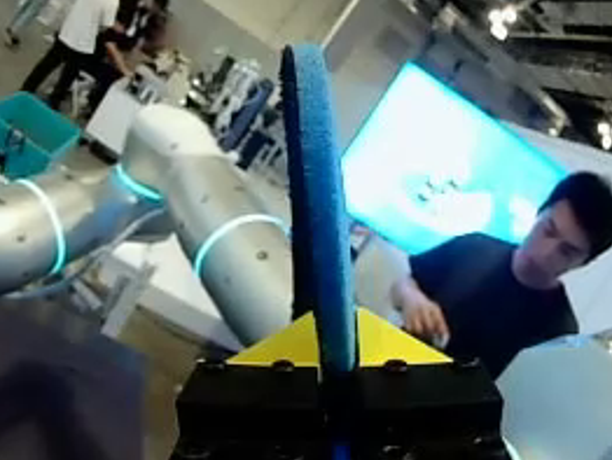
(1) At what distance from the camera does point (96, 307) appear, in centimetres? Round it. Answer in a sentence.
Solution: Point (96, 307) is at a depth of 177 centimetres.
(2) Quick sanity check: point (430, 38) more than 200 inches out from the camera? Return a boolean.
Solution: true
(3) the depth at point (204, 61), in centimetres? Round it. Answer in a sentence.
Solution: In this image, the depth of point (204, 61) is roughly 698 centimetres.
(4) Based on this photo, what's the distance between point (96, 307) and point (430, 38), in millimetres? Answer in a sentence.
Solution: The estimated distance from point (430, 38) to point (96, 307) is 6794 millimetres.
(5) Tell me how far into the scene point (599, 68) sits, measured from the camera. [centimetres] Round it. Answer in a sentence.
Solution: In this image, the depth of point (599, 68) is roughly 573 centimetres.
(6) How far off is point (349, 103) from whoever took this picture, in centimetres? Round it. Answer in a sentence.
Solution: In camera coordinates, point (349, 103) has a depth of 688 centimetres.
